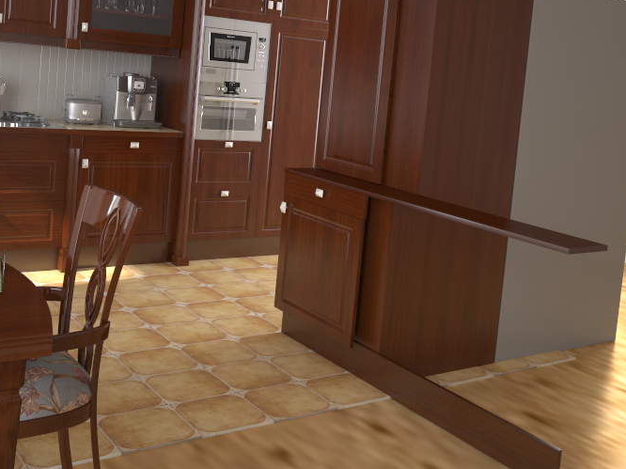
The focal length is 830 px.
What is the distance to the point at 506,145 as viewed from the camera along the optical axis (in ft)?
12.0

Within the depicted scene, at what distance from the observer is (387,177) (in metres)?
3.57

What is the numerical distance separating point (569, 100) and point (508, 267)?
840 millimetres

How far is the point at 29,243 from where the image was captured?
472 centimetres

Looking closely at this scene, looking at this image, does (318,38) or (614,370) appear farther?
(318,38)

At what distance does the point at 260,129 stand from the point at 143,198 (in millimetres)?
882

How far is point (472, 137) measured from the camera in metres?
3.52

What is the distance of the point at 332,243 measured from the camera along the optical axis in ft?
11.8

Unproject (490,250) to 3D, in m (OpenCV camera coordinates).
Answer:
(0.80, 0.07, 3.72)

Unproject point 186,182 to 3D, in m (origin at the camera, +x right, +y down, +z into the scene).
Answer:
(-0.76, -0.32, 5.08)

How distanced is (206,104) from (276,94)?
1.66 feet

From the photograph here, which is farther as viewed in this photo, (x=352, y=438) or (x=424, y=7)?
(x=424, y=7)

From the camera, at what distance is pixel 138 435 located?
2925 millimetres

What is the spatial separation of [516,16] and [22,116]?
2.82 m

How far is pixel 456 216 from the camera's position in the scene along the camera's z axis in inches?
116

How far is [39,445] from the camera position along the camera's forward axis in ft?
9.20

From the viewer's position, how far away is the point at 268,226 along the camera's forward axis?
557 centimetres

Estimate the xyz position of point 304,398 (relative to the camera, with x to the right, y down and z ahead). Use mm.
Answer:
(-31, 628, 3334)

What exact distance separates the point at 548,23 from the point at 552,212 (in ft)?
2.95

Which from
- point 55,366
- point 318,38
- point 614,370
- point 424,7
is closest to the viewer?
point 55,366

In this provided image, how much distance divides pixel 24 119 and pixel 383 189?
2.32 metres

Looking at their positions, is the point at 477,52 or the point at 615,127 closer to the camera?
the point at 477,52

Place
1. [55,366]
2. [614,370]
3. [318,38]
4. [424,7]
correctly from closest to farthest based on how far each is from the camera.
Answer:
[55,366] → [424,7] → [614,370] → [318,38]
